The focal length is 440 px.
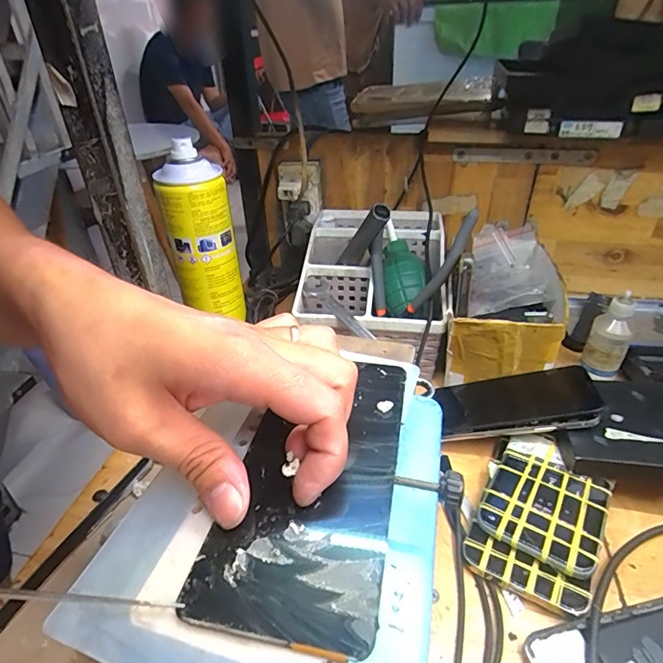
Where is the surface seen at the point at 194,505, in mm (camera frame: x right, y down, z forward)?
(-60, 77, 194)

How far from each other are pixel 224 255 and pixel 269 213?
199 mm

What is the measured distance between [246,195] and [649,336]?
1.691ft

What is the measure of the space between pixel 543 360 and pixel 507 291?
0.08 m

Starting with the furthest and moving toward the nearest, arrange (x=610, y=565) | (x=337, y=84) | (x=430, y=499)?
(x=337, y=84)
(x=610, y=565)
(x=430, y=499)

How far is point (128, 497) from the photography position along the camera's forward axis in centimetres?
34.7

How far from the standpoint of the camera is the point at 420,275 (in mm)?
436

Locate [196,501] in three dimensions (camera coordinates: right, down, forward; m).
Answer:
(-0.060, 0.075, 0.196)

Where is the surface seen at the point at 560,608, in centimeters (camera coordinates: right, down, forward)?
(13.8, 16.7, 26.7)

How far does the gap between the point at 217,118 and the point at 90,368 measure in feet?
7.56

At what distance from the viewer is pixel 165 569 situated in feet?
0.56

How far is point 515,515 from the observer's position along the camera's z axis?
308 mm

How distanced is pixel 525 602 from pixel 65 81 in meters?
0.44

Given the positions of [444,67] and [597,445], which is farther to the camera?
[444,67]

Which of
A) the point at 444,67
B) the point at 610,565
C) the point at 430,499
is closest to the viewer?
the point at 430,499

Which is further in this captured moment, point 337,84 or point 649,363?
point 337,84

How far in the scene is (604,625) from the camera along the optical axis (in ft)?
0.86

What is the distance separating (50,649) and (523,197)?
592 mm

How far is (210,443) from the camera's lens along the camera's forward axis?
19.0cm

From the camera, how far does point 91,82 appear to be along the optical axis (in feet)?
0.94

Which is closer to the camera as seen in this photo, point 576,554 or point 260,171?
point 576,554

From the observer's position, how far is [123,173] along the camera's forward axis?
1.062 feet

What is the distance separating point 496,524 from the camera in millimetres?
301
